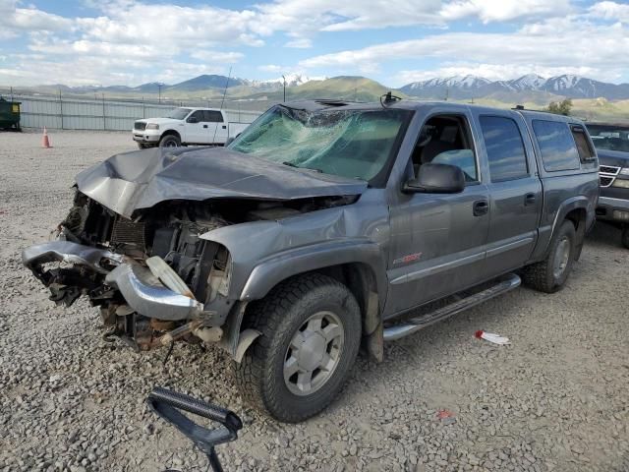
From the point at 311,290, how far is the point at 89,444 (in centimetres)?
143

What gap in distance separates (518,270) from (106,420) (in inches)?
173

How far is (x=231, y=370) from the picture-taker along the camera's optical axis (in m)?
2.87

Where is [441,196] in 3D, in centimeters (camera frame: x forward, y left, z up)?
(362, -90, 28)

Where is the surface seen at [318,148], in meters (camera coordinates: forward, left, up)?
(3.71, -0.03, 0.63)

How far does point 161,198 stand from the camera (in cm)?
278

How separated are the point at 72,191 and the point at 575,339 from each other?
8934 mm

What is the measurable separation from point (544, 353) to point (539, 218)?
1.35 m

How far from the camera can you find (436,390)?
11.4 feet

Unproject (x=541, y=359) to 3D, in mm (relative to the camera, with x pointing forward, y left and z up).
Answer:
(4016, -1785, -972)

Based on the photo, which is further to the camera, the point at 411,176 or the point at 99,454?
the point at 411,176

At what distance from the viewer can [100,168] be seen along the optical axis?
3.43 meters

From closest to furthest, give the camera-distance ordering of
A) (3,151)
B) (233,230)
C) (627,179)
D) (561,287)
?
(233,230) → (561,287) → (627,179) → (3,151)

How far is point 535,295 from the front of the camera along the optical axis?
5.51 metres

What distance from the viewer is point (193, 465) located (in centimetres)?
261

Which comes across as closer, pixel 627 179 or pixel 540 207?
pixel 540 207

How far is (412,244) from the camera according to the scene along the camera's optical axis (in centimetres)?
341

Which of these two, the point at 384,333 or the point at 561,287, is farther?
the point at 561,287

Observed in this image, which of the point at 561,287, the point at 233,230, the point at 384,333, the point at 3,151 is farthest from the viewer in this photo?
the point at 3,151

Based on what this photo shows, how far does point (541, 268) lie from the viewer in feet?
17.5

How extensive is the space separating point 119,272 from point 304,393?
4.11 feet

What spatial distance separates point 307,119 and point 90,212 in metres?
1.78

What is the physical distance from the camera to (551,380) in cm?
369
